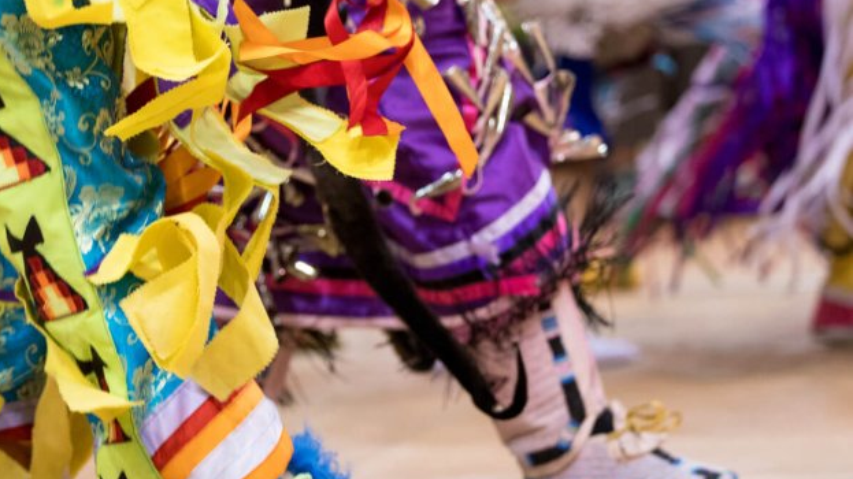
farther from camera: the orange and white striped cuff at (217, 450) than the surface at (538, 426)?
no
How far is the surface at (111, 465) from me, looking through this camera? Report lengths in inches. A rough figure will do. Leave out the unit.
116
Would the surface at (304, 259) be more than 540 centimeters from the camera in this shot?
no
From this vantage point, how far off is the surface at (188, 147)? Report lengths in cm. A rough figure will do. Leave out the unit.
295
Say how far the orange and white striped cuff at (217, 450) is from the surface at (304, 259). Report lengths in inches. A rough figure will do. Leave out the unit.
27
